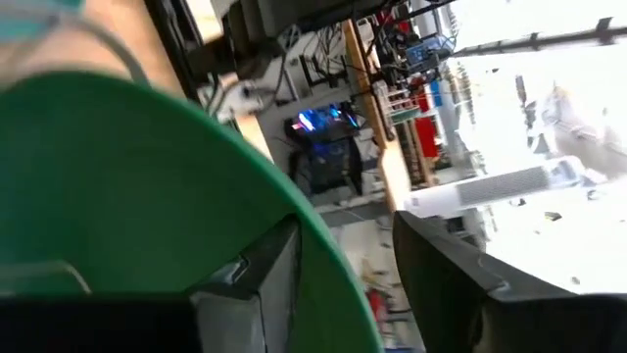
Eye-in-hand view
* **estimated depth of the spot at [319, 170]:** 260.9 centimeters
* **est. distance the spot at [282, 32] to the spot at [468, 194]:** 186.7 centimeters
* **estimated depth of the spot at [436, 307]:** 7.7 centimeters
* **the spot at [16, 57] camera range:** 26.4 centimeters
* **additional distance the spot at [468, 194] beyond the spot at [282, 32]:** 155.0 centimeters
